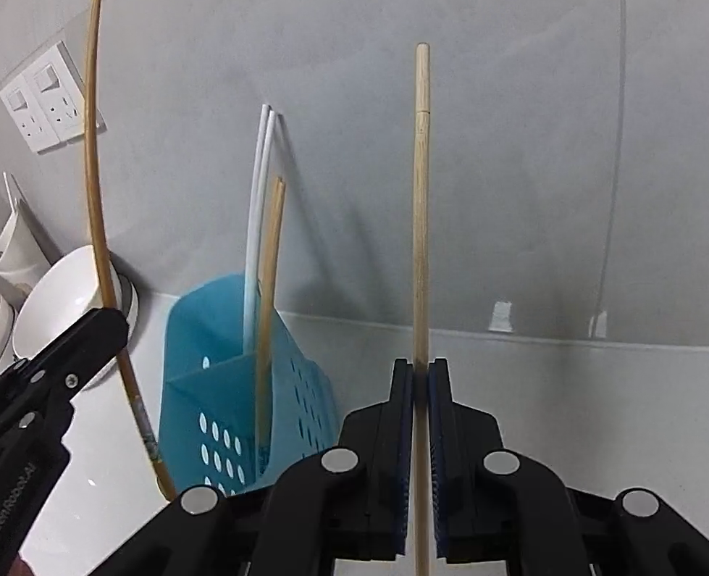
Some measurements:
The spot at (515, 443) is at a depth of 30cm.
The spot at (525, 71) is at a depth of 18cm.
The spot at (522, 275) is at a depth of 29cm.
The holder at (238, 416) is at a depth of 30cm.
The spot at (565, 189) is at a depth of 22cm.
